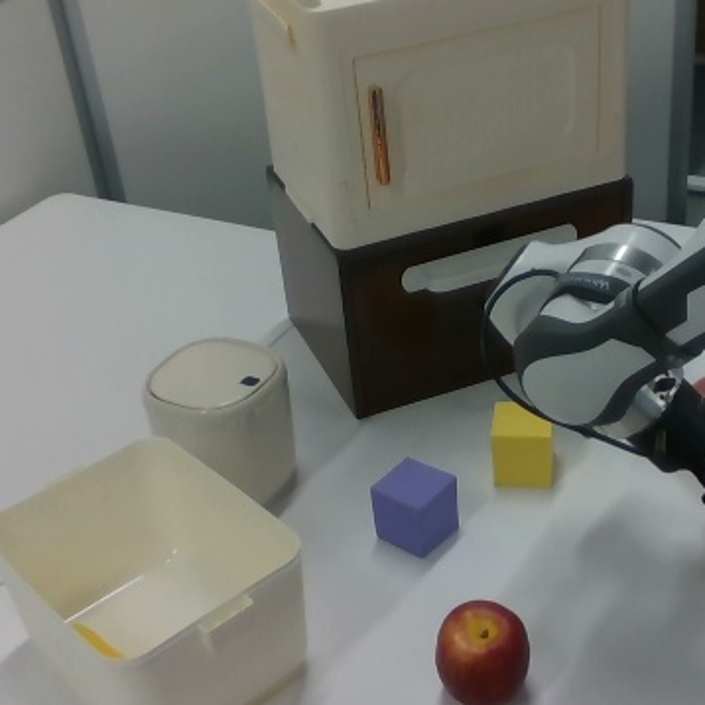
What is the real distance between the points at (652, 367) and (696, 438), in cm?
20.3
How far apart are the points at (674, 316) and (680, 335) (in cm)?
1.7
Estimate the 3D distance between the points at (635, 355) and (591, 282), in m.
0.09
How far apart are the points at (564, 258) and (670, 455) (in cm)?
20.3
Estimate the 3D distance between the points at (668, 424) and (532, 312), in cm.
15.4
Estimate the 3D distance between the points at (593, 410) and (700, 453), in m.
0.18
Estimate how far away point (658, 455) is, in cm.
104.3
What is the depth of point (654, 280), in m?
0.82
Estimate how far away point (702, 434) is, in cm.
102.9
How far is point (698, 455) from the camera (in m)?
1.03
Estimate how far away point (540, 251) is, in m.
1.00
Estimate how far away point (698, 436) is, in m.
1.03
